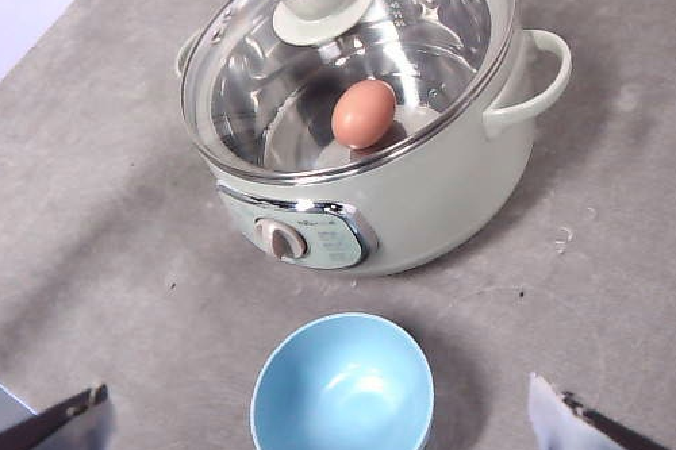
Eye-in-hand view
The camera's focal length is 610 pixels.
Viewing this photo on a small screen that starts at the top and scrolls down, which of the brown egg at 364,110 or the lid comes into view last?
The brown egg.
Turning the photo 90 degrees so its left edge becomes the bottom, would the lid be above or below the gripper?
Above.
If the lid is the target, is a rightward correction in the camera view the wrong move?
No.
